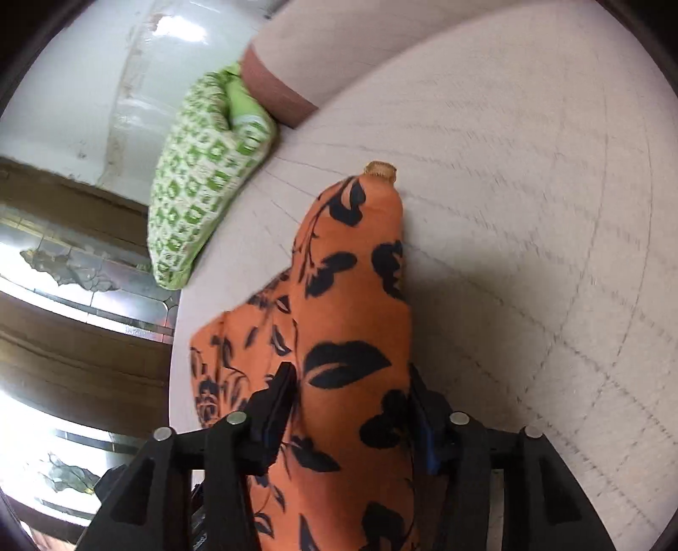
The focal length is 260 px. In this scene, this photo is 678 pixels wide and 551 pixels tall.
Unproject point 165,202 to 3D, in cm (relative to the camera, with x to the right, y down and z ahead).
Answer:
(-39.0, -20.9, 45.0)

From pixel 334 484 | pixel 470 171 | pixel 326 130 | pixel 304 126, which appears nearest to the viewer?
pixel 334 484

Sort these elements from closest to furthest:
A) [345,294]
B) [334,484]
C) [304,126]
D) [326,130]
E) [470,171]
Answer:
1. [334,484]
2. [345,294]
3. [470,171]
4. [326,130]
5. [304,126]

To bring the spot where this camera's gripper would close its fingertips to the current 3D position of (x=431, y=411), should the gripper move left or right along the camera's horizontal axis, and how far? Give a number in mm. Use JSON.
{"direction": "right", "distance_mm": 28}

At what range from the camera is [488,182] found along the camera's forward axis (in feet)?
0.42

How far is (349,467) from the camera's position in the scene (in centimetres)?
7.2

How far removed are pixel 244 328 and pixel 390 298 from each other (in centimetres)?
13.8

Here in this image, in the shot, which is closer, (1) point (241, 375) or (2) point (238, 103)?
(1) point (241, 375)

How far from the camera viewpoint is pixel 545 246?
0.10 metres

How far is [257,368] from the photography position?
6.65 inches

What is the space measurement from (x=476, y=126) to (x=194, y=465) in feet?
0.78

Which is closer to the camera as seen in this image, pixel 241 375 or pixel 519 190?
pixel 519 190

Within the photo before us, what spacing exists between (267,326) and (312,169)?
0.20m

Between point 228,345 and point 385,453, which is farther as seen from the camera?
point 228,345

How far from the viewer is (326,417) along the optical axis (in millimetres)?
81

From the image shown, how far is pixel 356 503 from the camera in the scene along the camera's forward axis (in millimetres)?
66

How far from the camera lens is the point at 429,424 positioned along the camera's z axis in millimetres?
72

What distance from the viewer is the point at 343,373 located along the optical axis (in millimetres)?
86

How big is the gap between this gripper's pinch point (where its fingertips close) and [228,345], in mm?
123

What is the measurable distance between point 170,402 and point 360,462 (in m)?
0.73

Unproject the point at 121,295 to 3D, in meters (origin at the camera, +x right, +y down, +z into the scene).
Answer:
(-0.929, -0.014, 0.808)

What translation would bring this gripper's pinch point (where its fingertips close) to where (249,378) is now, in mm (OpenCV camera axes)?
(-68, 20, 43)

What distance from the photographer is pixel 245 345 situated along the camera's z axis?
7.42 inches

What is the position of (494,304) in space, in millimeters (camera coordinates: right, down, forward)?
(74, 3, 114)

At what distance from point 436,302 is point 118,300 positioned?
1.19 m

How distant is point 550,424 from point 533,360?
31 millimetres

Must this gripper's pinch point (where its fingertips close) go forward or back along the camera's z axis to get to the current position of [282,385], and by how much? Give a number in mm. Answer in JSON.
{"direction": "back", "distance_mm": 36}
